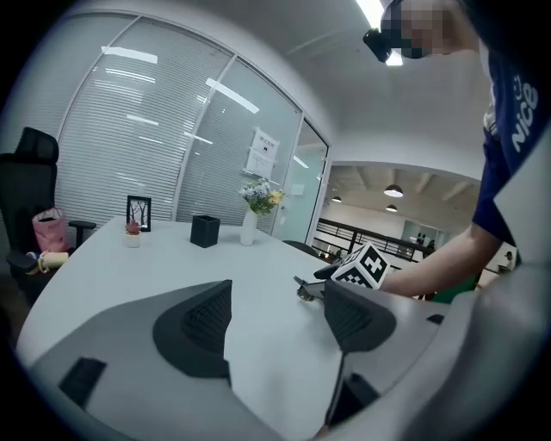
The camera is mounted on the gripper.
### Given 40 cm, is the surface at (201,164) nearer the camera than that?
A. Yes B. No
B

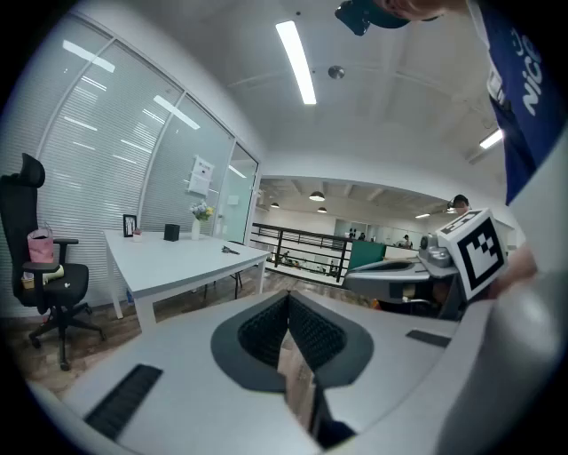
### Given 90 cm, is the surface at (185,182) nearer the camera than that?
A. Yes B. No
B

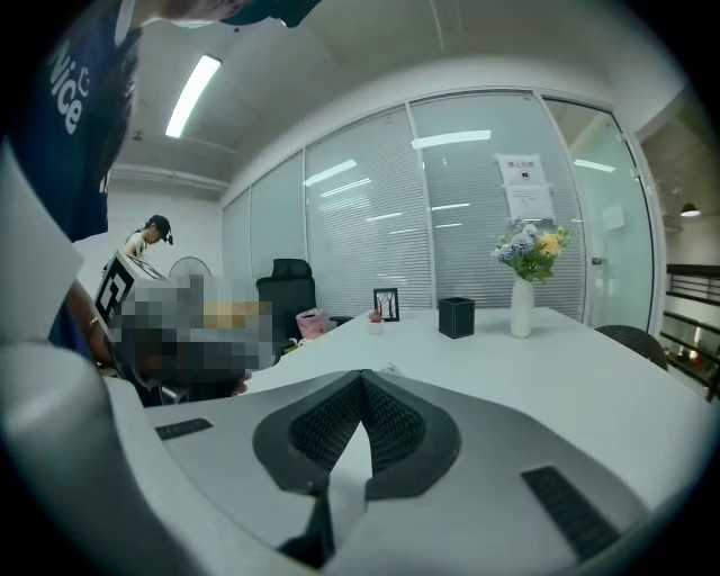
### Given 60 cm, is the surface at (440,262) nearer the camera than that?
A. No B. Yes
A

